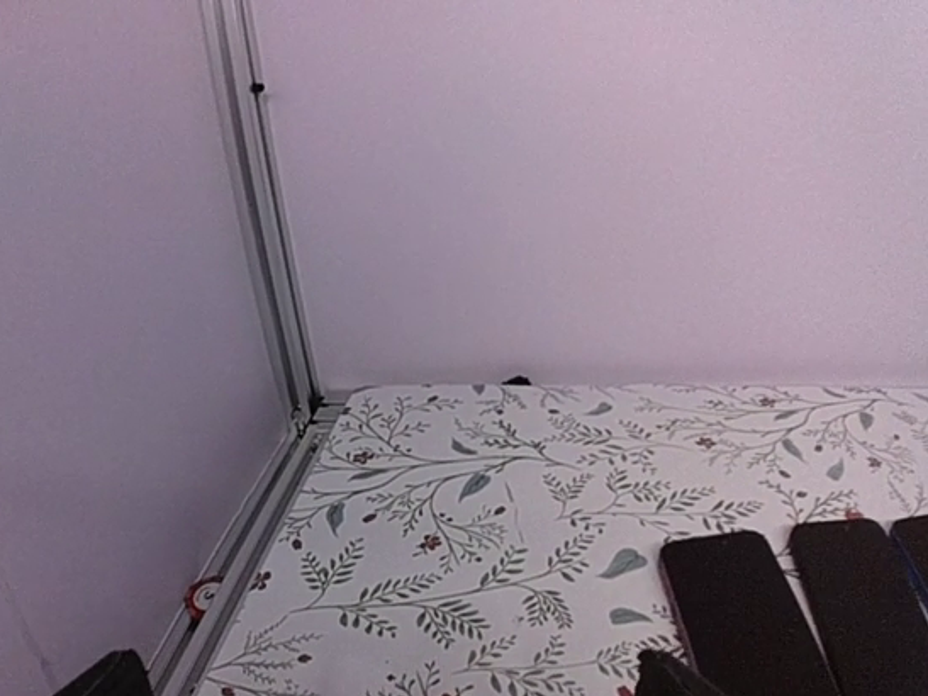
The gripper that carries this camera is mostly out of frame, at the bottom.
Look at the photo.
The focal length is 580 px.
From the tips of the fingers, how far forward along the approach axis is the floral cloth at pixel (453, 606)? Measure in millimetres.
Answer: 161
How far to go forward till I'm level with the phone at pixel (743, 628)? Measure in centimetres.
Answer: 10.5
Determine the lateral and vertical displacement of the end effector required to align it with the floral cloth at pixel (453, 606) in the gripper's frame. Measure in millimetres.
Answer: right by 36, then down by 144
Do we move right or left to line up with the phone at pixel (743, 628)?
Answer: right
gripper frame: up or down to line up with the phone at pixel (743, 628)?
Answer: down
